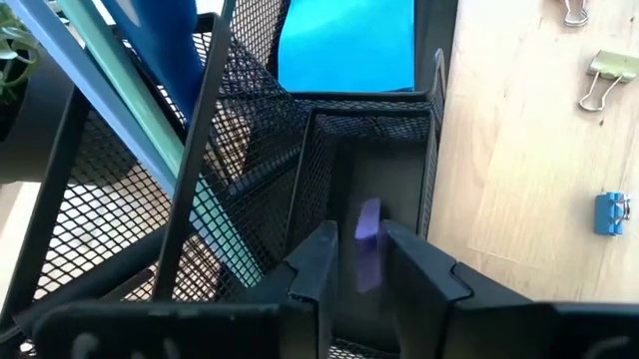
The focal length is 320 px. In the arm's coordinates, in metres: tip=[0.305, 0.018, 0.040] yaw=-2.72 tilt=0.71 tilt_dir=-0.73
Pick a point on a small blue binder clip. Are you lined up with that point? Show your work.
Small blue binder clip: pixel (613, 200)
Where the gripper would land if lowered vertically: (377, 250)
Error right in the image ≈ 0.091 m
Error up in the image ≈ 0.015 m
Image right, in the arm's axes = (cos(yaw), sin(yaw)) = (cos(-2.72), sin(-2.72)) = (-0.912, -0.409)
Image up, in the arm's axes = (-sin(yaw), cos(yaw)) = (0.409, -0.912)
Move = error right × image right + error up × image up = 0.091 × (-0.912, -0.409) + 0.015 × (0.409, -0.912) = (-0.077, -0.051) m
Goal = tip + move = (0.305, 0.018) + (-0.077, -0.051) = (0.228, -0.033) m
Distance to move = √((-0.077)² + (-0.051)²) = 0.092 m
Lined up (within 0.02 m)? 0.092 ≥ 0.02, so no
